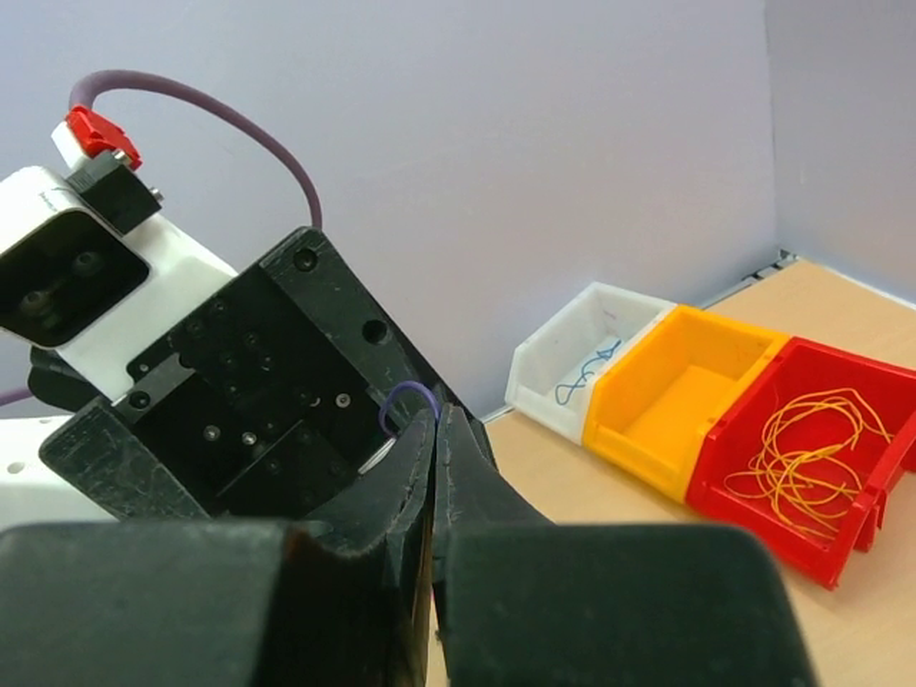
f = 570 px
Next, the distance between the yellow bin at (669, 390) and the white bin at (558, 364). Approx. 130 mm
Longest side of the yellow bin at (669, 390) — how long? Approx. 182 mm
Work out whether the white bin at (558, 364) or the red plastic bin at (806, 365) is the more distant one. The white bin
